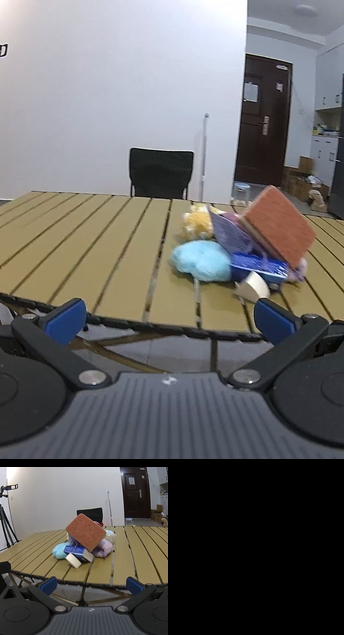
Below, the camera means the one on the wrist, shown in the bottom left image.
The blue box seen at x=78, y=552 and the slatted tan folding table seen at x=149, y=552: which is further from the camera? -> slatted tan folding table
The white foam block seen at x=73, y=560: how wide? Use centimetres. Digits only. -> 2.4
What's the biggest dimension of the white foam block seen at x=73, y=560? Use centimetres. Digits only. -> 4.6
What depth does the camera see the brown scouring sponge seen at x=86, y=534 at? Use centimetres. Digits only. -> 28.7
